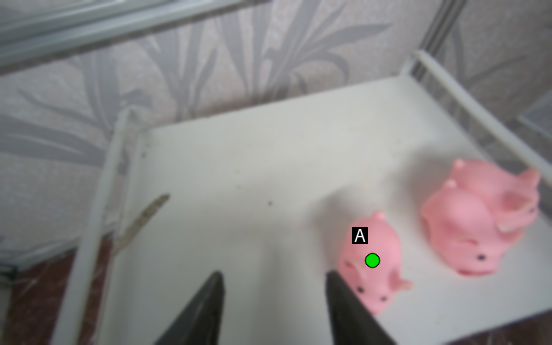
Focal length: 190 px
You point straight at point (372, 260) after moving 2.0 inches to the right and 0.2 inches up.
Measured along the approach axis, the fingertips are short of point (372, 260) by 0.3 inches.
